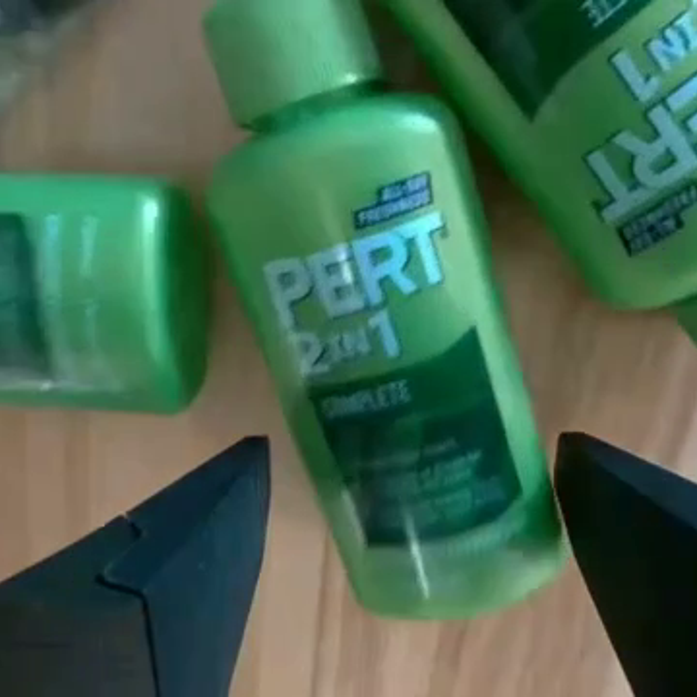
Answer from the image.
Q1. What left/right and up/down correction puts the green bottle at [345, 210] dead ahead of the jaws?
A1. left: 1.3 cm and up: 4.5 cm

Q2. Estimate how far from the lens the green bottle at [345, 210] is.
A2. about 7.2 cm

